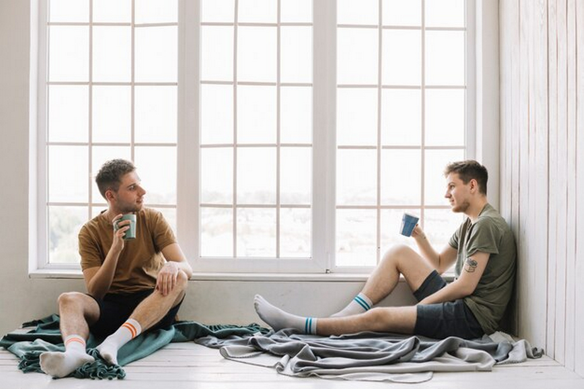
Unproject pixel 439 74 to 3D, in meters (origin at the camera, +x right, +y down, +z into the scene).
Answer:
(0.89, -0.73, 4.24)

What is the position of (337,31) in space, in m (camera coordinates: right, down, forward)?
(0.28, -0.98, 4.21)

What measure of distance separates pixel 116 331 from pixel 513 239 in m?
2.09

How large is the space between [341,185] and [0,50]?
85.4 inches

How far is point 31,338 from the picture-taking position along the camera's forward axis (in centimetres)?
359

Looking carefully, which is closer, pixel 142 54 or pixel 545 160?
pixel 545 160

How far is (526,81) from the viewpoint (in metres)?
3.64

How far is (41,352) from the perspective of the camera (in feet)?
10.7

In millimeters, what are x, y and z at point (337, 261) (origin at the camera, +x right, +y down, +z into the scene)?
(273, 405, 4238)

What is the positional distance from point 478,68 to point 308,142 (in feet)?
3.61

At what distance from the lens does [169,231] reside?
3.86 m

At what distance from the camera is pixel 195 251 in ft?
13.8

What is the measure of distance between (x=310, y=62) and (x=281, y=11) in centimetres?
35

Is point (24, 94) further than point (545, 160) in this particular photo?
Yes

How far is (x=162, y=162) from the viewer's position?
423 centimetres

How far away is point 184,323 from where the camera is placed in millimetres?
3816

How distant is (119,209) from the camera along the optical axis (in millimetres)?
3801

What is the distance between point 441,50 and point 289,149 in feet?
3.61

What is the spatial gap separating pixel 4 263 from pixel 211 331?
1353 mm

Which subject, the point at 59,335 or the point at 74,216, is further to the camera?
the point at 74,216

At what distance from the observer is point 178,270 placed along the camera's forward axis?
3.59 metres
